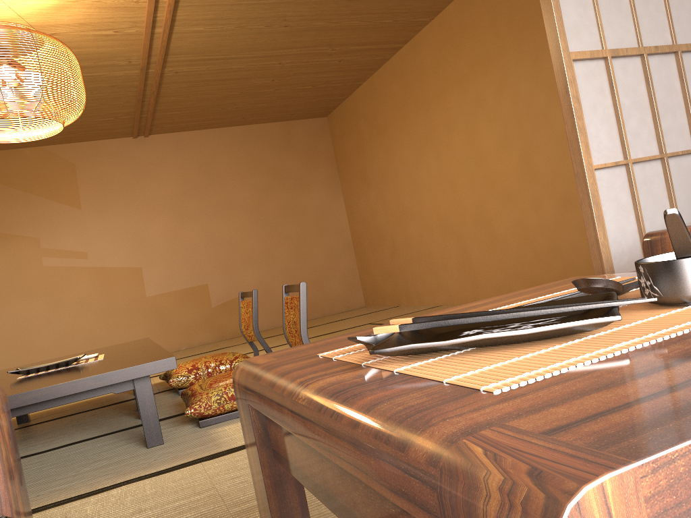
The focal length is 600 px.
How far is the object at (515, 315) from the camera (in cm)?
47.5
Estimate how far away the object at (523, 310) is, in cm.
49.7
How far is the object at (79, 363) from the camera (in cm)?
318.6
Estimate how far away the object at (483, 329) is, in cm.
48.0
